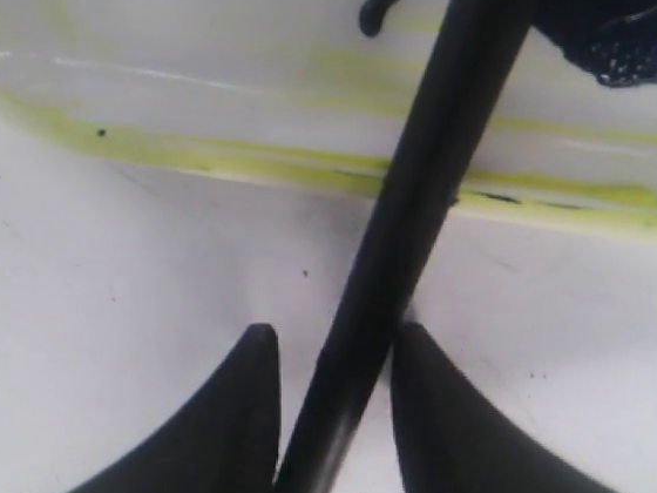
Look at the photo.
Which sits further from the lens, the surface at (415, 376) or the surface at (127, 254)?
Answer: Probably the surface at (127, 254).
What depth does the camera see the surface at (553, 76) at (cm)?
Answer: About 10.6 cm from the camera.
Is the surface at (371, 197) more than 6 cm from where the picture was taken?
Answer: yep
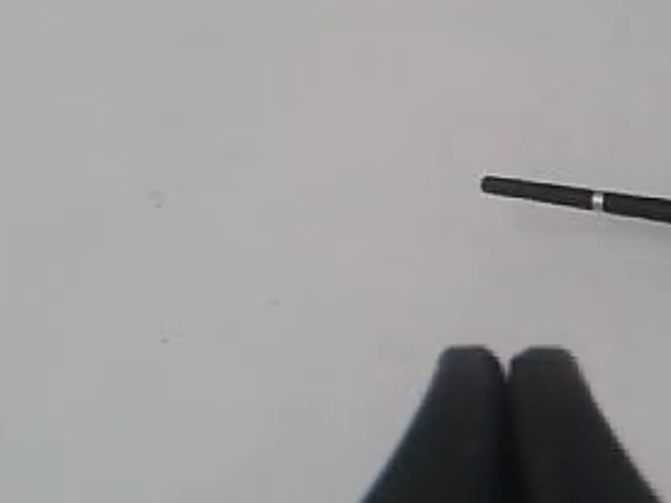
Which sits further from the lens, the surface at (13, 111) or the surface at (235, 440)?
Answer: Probably the surface at (13, 111).
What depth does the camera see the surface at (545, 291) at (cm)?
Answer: About 52.8 cm from the camera.
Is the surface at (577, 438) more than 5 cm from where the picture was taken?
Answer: yep
